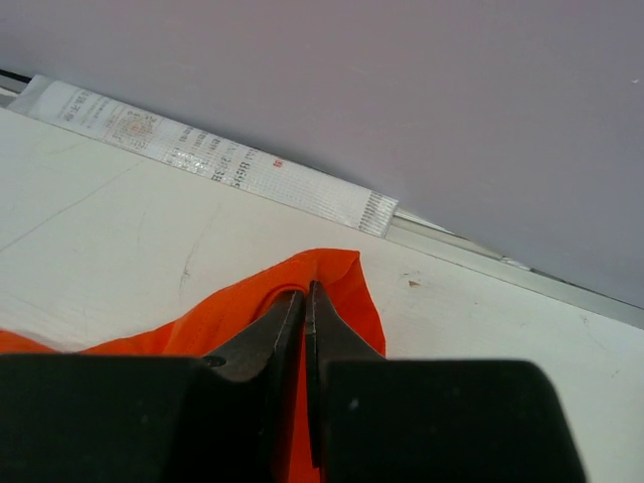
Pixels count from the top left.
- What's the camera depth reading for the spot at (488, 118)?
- Maybe 19.1 cm.
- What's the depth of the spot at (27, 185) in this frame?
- Roughly 26.4 cm.
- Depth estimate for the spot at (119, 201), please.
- 25.7 cm from the camera.
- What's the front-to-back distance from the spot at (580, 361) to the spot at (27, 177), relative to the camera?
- The spot at (27, 177) sits 6.0 cm further back.
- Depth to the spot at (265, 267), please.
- It's 23.5 cm away.
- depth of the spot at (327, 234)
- The camera is 24.4 cm from the spot at (327, 234).
